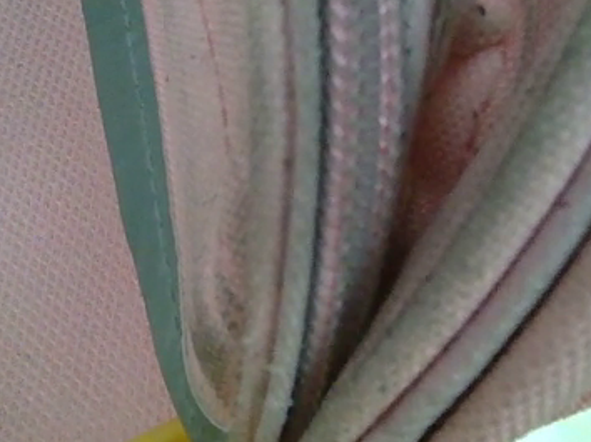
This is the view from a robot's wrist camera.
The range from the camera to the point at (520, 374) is 5.5 cm.
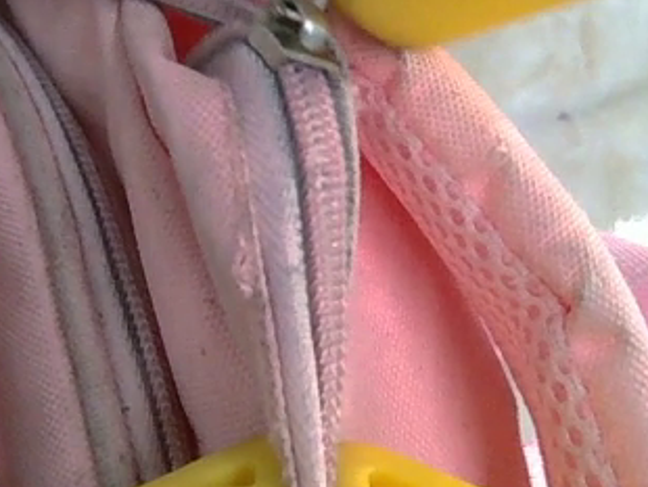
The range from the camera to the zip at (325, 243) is 8.4 cm.
